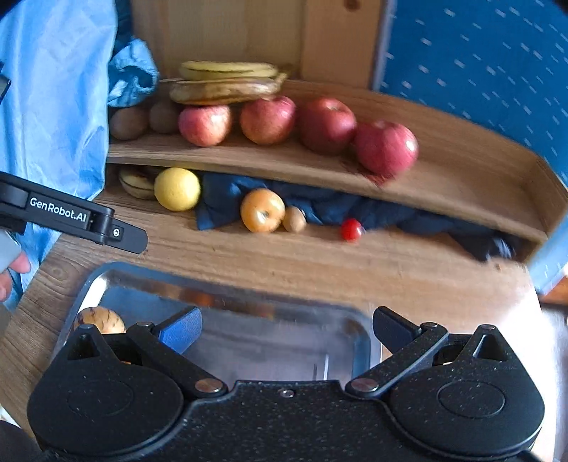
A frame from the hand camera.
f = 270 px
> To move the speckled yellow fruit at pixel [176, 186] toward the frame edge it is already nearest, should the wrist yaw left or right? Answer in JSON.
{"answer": "right"}
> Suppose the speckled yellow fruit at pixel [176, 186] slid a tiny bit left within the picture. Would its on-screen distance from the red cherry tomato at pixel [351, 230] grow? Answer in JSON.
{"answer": "yes"}
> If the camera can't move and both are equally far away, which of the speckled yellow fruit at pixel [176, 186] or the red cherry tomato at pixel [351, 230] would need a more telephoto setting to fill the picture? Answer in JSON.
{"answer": "the red cherry tomato"}
